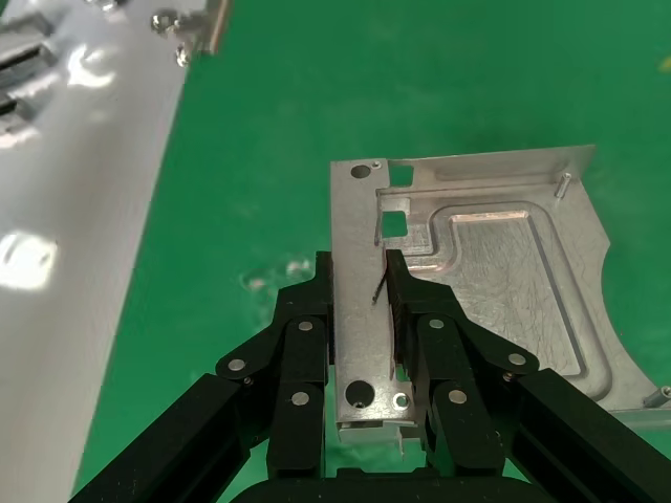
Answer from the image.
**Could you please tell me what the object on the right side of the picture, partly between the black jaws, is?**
A silver sheet-metal bracket or plate

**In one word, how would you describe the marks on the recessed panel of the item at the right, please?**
Scratches

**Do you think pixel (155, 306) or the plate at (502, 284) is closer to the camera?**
plate at (502, 284)

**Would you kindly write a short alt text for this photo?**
A black two-fingered gripper holds the edge of a silver metal part above a glossy green surface.

